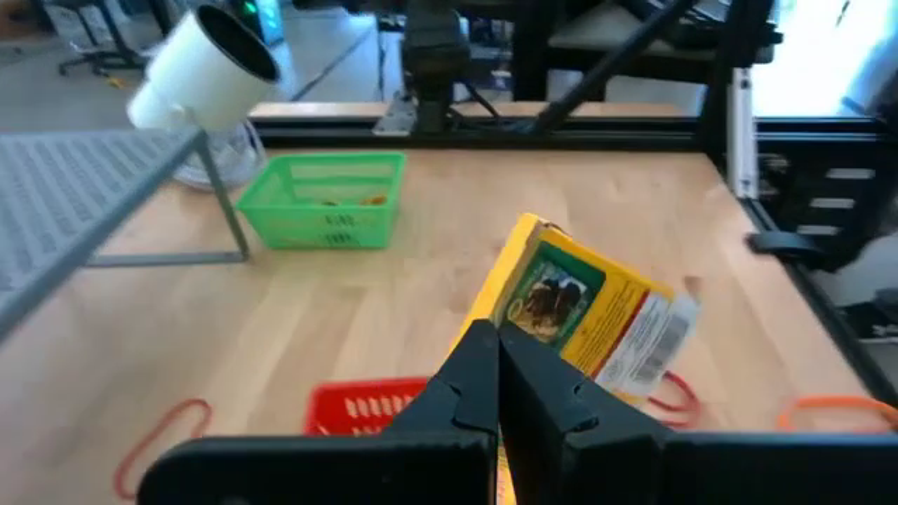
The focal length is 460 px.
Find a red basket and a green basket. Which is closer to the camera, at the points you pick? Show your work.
Red basket: at (354, 407), depth ~ 26.3 cm
Green basket: at (310, 188), depth ~ 52.4 cm
Depths: 26.3 < 52.4
Answer: red basket
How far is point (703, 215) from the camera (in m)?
0.476
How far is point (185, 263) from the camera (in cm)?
45.5
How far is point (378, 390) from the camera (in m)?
0.260
